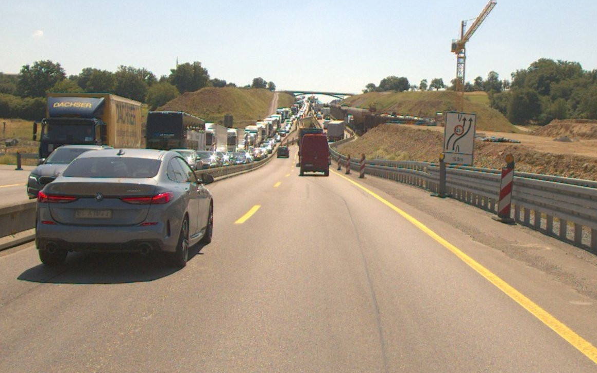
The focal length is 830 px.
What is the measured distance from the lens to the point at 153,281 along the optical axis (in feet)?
31.2

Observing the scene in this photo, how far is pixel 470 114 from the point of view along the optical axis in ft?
107

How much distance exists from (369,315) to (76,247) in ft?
10.6

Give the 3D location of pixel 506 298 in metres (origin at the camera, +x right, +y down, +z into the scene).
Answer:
(2.15, 1.10, 8.55)

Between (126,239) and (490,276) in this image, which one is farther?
(490,276)

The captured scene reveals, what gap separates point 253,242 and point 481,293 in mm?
5032

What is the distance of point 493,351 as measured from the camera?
6.28 metres

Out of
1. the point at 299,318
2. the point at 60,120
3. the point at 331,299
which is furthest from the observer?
the point at 60,120

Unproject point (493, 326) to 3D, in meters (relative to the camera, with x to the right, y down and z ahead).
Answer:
(1.69, 1.16, 7.22)

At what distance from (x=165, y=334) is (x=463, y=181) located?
21.3m

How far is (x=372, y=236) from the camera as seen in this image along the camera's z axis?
14.5 meters

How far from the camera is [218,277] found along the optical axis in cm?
965

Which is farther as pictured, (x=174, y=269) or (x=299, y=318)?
(x=174, y=269)

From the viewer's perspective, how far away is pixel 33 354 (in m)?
6.25

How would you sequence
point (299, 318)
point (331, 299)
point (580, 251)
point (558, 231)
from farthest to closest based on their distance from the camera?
point (558, 231) > point (580, 251) > point (331, 299) > point (299, 318)

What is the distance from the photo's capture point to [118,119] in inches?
1453

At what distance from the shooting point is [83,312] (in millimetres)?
7688

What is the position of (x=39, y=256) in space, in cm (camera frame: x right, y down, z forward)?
(-270, 70, 886)

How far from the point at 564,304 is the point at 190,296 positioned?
12.5 ft

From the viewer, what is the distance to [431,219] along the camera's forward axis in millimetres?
18338

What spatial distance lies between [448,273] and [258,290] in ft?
8.82

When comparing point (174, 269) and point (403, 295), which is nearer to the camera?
point (403, 295)

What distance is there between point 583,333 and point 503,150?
51.8 meters
